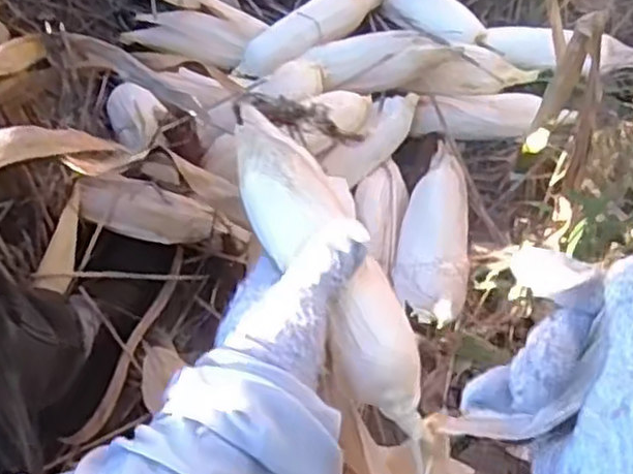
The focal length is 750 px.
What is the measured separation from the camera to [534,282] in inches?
15.37

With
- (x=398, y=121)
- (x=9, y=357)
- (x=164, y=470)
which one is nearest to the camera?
(x=164, y=470)

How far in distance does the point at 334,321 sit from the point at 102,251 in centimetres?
46.3

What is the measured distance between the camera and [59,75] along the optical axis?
731 mm

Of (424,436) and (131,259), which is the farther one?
(131,259)

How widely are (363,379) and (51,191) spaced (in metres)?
0.454

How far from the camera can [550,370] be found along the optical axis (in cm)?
36.0

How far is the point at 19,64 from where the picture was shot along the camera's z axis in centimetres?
63.7

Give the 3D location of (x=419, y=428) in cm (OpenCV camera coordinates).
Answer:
(6.0, 11.0, 43.4)

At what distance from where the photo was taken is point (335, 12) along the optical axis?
928 millimetres

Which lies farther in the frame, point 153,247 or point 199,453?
point 153,247

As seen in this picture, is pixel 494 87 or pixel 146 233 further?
pixel 494 87

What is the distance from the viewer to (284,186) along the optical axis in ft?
1.522

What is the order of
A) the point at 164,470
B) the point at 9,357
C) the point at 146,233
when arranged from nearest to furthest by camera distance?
the point at 164,470 < the point at 9,357 < the point at 146,233

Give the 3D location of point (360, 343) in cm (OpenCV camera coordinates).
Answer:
(2.5, 6.1, 43.2)

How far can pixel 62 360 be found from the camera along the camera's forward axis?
0.652 metres

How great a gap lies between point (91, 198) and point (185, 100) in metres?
0.168

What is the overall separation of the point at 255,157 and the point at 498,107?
1.689ft

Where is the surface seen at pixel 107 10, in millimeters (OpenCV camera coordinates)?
(-281, -304, 999)

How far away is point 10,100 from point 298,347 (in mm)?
439

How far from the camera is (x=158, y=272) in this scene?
2.717 ft

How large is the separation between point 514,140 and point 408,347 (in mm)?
528

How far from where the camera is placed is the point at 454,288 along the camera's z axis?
2.671ft
